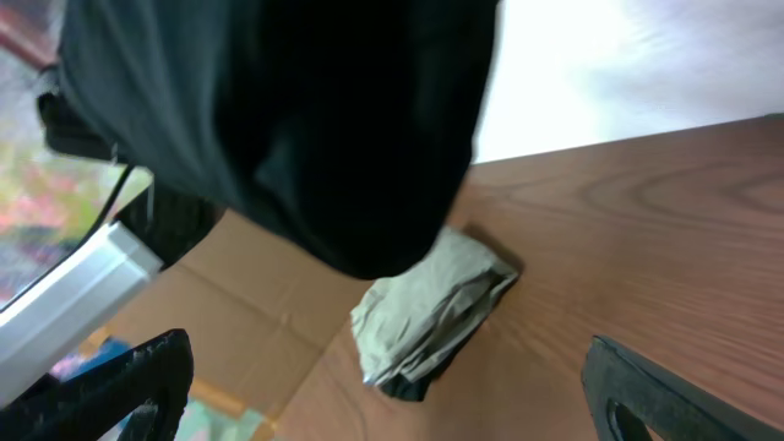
Advance the TCP 5 cm along its approach direction: would it remain short of the black garment at (289, 105)?
1: Yes
2: No
Answer:
2
Which way and how far, horizontally and vertically, to line the fingers up with the black garment at (289, 105)?
1: left 2.4 cm, up 5.6 cm
2: right 2.4 cm, down 5.6 cm
3: left 2.4 cm, down 5.6 cm
4: right 2.4 cm, up 5.6 cm
Answer:
1
